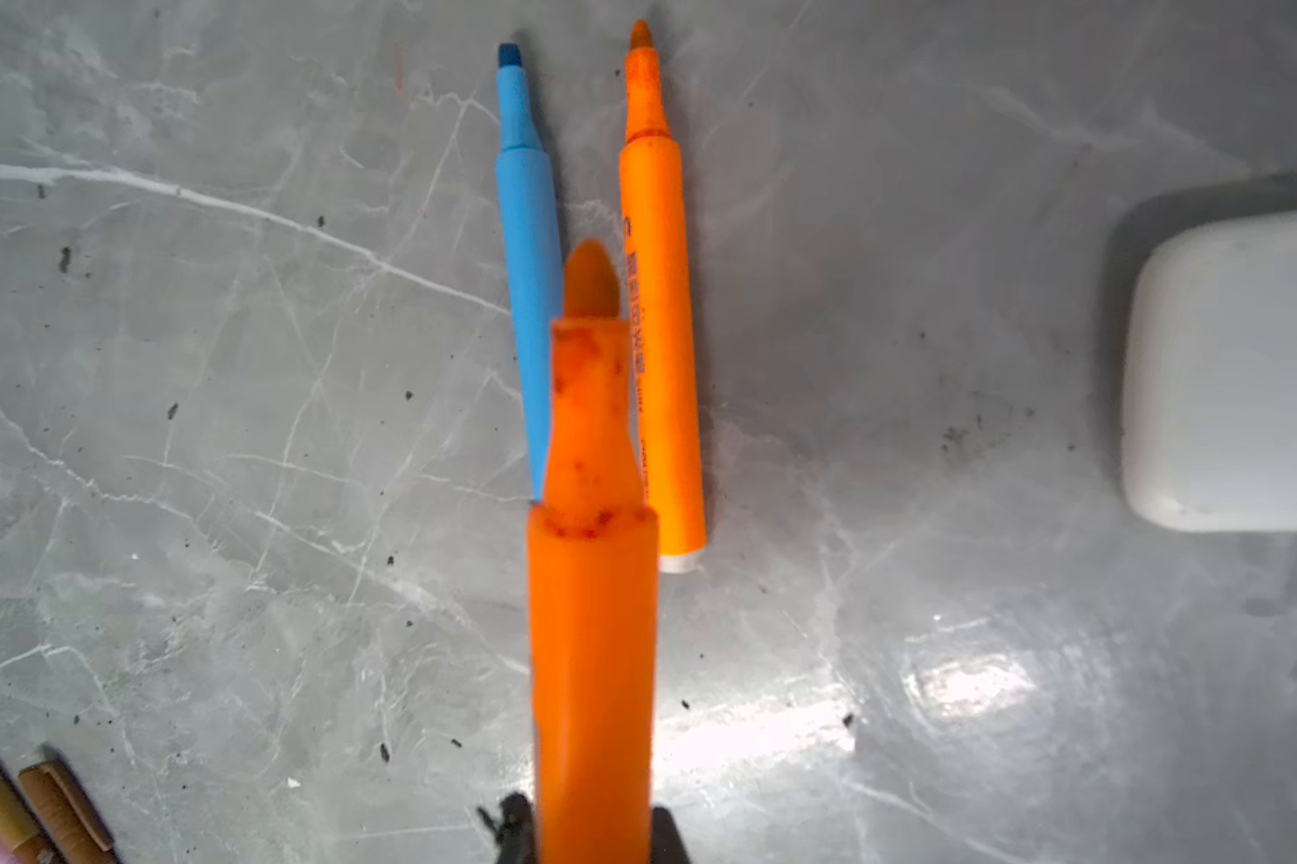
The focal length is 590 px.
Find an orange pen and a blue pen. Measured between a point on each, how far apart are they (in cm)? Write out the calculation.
Orange pen: pixel (591, 532), depth: about 6.2 cm
Blue pen: pixel (522, 165), depth: about 14.6 cm
Gap in the image plane: about 8.3 cm
Depth gap = 14.6 - 6.2 = 8.4 cm
Distance = sqrt(gap in the image plane^2 + depth gap^2) = sqrt(8.3^2 + 8.4^2) = 11.8 cm
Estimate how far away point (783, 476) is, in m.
0.152
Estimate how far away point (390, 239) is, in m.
0.177
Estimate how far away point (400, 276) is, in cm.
17.8
